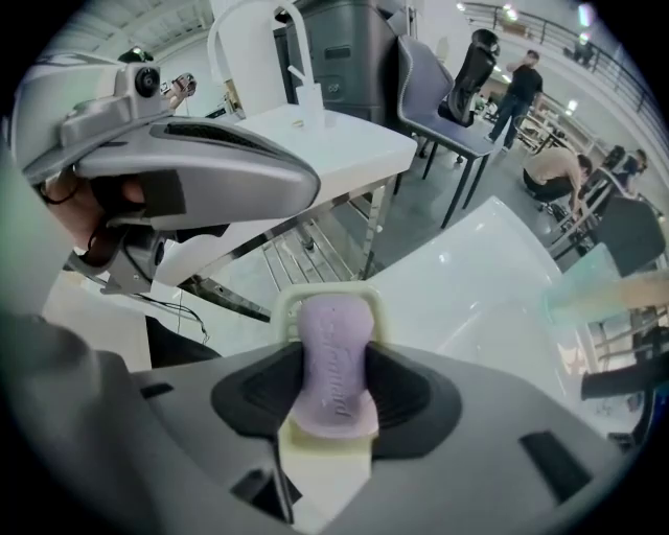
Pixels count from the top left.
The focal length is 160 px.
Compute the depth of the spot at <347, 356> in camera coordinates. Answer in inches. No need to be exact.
approx. 4 inches
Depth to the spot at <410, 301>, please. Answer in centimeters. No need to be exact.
approx. 12 centimeters
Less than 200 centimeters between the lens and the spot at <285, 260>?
yes
